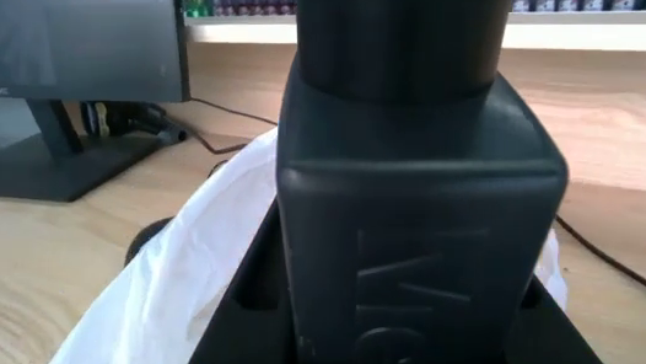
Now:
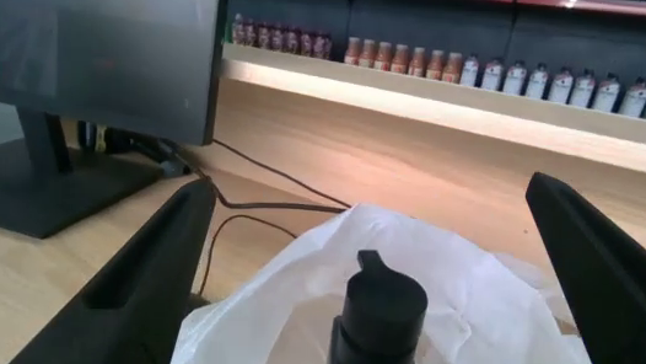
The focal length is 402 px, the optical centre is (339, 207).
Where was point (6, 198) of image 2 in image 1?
[35, 178]
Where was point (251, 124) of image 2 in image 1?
[228, 86]
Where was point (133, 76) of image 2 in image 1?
[114, 54]
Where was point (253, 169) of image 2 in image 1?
[238, 125]
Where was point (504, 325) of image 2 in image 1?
hidden
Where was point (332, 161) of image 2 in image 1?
hidden
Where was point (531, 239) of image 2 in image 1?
hidden
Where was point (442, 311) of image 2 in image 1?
hidden
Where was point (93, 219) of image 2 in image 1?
[108, 184]
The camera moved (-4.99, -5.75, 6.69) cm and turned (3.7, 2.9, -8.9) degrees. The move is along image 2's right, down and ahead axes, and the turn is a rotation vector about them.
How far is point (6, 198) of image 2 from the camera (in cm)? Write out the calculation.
In image 1: (35, 178)
Lens distortion: small
Without the rotation = (35, 178) rotated by (-3.7, -2.9, 8.9) degrees = (10, 153)
Parallax in y = 153 - 198 = -45 px
Pixels from centre = 153 - 207 = -54 px
Depth = (focal length * move down - pixels from centre * move ahead) / parallax = (402 * (-5.75) - (-54) * 6.69) / (-45) = (-2311.5 - (-361.26)) / (-45) = -1950.24 / (-45) = 43.3 cm
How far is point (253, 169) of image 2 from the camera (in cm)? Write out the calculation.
In image 1: (238, 125)
Lens distortion: small
Without the rotation = (238, 125) rotated by (-3.7, -2.9, 8.9) degrees = (230, 135)
Parallax in y = 135 - 169 = -34 px
Pixels from centre = 135 - 207 = -72 px
Depth = (focal length * move down - pixels from centre * move ahead) / parallax = (402 * (-5.75) - (-72) * 6.69) / (-34) = (-2311.5 - (-481.68)) / (-34) = -1829.82 / (-34) = 53.8 cm
